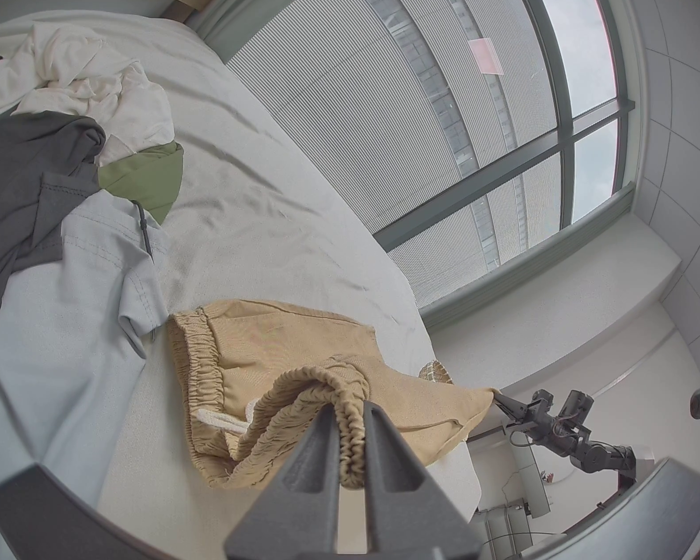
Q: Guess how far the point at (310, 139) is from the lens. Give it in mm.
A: approximately 1044 mm
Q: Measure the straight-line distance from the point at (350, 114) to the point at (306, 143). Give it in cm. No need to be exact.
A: approximately 27 cm
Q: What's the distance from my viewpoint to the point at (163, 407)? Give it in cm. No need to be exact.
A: approximately 14 cm
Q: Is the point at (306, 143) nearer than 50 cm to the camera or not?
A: nope
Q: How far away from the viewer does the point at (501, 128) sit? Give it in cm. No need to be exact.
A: approximately 106 cm
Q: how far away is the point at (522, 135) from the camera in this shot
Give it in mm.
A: approximately 1088 mm
